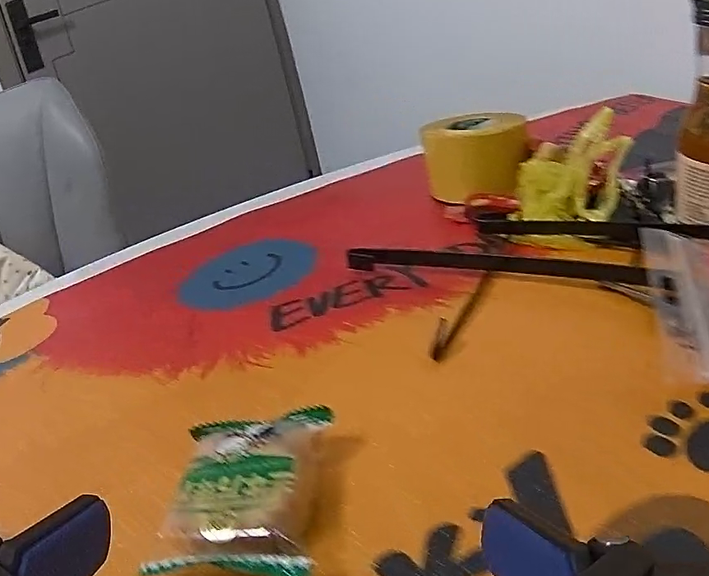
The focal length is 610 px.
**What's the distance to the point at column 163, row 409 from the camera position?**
Approx. 29.3 cm.

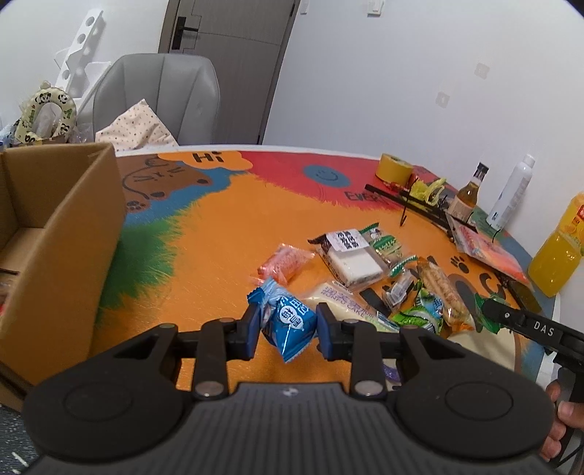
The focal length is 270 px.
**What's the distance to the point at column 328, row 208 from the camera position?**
Approx. 40.7 cm.

